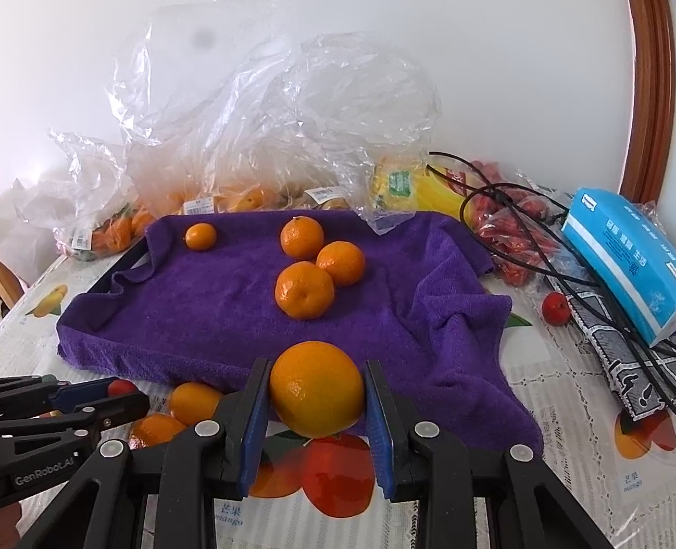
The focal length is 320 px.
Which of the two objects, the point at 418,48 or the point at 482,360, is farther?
the point at 418,48

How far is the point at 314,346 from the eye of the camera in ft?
0.357

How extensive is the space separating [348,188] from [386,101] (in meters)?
0.080

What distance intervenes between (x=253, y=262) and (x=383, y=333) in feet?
0.516

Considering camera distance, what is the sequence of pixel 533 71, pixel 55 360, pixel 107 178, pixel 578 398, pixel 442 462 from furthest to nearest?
pixel 533 71, pixel 107 178, pixel 55 360, pixel 578 398, pixel 442 462

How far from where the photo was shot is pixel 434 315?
0.207 meters

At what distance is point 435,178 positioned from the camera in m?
0.345

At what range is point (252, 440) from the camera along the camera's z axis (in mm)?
74

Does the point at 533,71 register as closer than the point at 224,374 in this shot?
No

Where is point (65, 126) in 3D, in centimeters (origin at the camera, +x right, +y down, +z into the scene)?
(-50.2, -28.9, 39.1)

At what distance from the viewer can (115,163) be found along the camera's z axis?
26.3cm

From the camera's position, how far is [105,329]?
244 millimetres

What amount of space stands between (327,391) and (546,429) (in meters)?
0.157

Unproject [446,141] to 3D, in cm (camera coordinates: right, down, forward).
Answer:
(14.8, -18.0, 39.4)

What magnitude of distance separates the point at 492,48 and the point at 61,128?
28.58 inches

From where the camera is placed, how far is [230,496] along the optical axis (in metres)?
0.060

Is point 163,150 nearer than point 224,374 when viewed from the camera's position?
No

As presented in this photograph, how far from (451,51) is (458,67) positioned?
2.3cm

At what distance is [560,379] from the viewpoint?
0.177 metres

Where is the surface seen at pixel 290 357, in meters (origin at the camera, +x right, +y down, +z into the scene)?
(-0.016, 0.028, 0.105)

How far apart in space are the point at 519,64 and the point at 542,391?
392mm

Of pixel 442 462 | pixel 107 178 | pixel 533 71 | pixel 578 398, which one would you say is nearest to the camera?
pixel 442 462

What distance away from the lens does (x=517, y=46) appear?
28.9 cm
